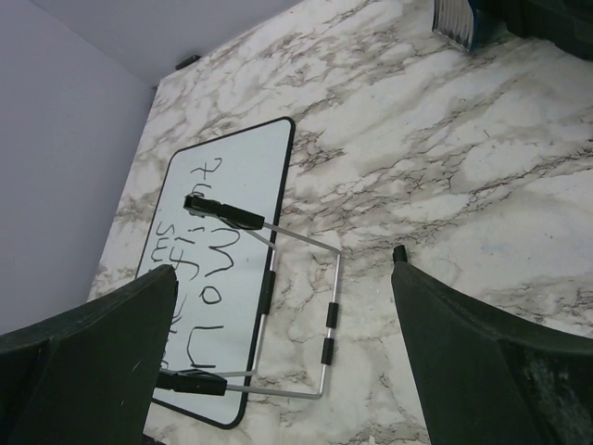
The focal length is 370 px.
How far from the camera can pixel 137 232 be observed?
685mm

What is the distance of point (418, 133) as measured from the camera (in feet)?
1.321

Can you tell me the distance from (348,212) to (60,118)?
67.7cm

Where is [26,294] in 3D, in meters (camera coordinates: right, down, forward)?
(-0.510, 0.131, 0.673)

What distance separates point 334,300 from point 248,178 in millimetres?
242

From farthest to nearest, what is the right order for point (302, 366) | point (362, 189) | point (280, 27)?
1. point (280, 27)
2. point (362, 189)
3. point (302, 366)

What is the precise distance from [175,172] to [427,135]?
464 millimetres

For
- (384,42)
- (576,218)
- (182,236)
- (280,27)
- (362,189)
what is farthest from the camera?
(280,27)

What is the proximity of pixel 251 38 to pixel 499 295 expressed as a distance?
0.631 meters

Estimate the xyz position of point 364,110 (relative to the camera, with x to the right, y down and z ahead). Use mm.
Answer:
(83, -144, 461)

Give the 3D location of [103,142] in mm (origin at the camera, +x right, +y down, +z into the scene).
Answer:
(-443, -186, 816)

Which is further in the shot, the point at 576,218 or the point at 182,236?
the point at 182,236

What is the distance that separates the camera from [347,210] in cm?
42.1

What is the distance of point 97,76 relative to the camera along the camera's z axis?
819 mm

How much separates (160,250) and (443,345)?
579 mm

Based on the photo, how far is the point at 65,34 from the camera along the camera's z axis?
77.1cm

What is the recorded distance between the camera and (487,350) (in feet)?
0.253

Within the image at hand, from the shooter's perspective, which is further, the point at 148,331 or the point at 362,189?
the point at 362,189

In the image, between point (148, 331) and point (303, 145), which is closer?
point (148, 331)

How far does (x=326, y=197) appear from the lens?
0.446 metres

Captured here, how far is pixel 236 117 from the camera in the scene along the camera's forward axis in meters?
0.626

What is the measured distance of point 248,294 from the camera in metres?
0.460

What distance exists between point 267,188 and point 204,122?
0.853 feet
